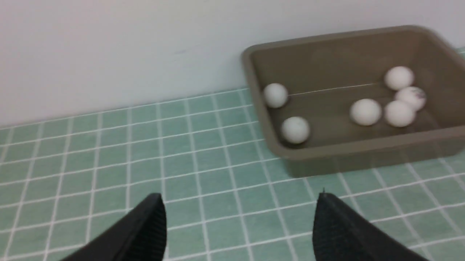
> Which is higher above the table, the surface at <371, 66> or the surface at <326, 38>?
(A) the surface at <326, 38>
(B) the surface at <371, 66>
A
